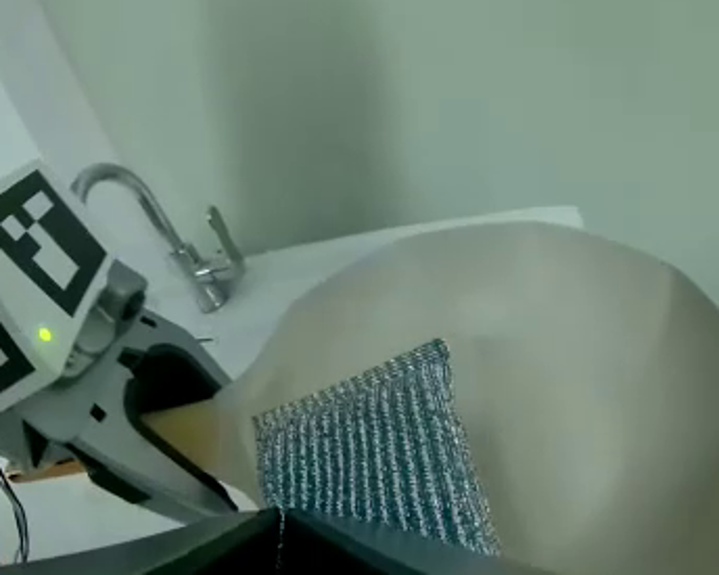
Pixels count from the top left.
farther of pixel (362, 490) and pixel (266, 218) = pixel (266, 218)
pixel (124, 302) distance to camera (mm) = 124
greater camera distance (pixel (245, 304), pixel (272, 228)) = pixel (272, 228)
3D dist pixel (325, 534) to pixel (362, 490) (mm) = 29
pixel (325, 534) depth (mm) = 72
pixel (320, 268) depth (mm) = 446
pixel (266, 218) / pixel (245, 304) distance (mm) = 204
